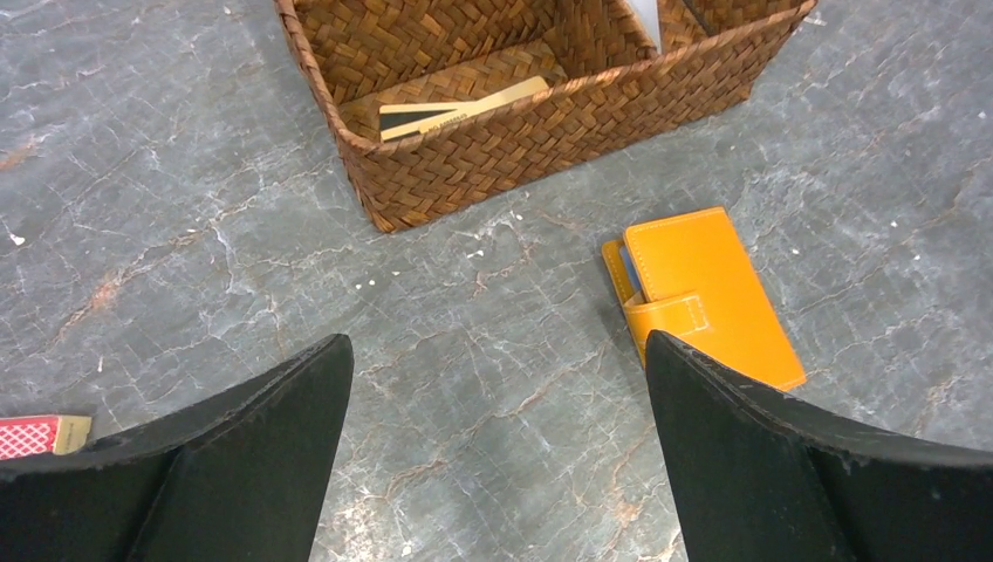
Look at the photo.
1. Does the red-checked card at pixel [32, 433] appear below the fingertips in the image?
Yep
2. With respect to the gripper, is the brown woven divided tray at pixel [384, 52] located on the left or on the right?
left
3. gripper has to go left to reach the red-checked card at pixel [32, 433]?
Yep
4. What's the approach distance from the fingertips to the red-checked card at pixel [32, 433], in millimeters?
8
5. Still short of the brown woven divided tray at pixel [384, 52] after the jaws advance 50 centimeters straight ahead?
Nope
